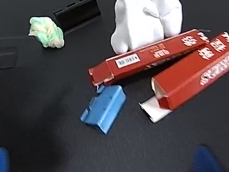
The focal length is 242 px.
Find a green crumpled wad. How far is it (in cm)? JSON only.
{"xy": [46, 32], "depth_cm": 20.2}
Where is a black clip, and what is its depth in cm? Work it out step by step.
Pixel: (79, 12)
Edge pixels: (57, 25), (97, 4)
Span in the image = sqrt((97 - 57)**2 + (25 - 4)**2) = 45 px
True span ~ 4.2 cm
Depth = focal length * true span / span in the image = 242 * 4.2 / 45 = 22.6 cm
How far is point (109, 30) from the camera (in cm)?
21.1
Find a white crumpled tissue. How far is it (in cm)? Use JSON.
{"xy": [147, 11], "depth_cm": 17.2}
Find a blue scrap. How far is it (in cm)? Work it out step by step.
Pixel: (104, 108)
Edge pixels: (93, 126), (116, 85)
Span in the image = sqrt((116 - 93)**2 + (126 - 85)**2) = 47 px
True span ~ 3.3 cm
Depth = focal length * true span / span in the image = 242 * 3.3 / 47 = 17.0 cm
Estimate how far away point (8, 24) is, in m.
0.24
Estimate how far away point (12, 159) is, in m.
0.17
